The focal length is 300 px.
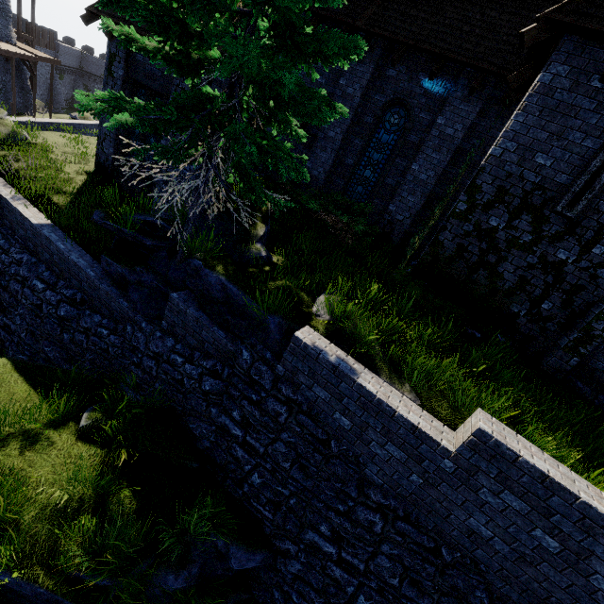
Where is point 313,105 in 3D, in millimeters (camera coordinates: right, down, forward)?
(199, -3324, 5102)

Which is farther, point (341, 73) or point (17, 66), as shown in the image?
point (17, 66)

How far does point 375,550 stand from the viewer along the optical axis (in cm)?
526

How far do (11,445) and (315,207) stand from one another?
8374mm

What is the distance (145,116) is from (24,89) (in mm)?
41748

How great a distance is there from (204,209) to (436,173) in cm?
767

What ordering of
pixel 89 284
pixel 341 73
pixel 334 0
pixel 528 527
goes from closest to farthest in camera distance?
pixel 528 527
pixel 334 0
pixel 89 284
pixel 341 73

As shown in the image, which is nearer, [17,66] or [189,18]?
[189,18]

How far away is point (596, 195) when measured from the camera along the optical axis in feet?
21.0

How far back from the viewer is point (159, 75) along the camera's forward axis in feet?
37.1

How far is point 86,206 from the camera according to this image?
1058 centimetres

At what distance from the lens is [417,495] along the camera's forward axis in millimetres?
4844

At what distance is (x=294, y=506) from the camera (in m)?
5.80

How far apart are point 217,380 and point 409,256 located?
24.0 ft

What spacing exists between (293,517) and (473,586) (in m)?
3.07

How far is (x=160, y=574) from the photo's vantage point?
5.10 m

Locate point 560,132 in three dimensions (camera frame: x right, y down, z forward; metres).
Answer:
(5.51, -3.62, 6.45)

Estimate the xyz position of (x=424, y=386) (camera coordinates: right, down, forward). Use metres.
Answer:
(2.14, 1.48, 5.29)

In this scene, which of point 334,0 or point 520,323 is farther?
point 520,323

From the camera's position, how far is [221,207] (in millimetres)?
7242

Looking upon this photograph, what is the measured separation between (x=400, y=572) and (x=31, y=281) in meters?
11.5

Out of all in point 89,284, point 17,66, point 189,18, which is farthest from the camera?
point 17,66

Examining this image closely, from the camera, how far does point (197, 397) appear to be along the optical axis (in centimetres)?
639
